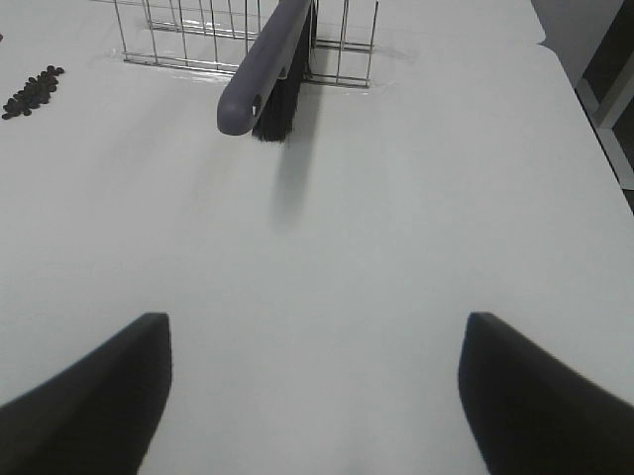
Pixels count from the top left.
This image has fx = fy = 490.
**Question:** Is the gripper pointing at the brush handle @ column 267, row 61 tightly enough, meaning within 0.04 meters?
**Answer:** no

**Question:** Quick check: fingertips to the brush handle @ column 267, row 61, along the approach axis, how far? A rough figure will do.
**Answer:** 0.32 meters or so.

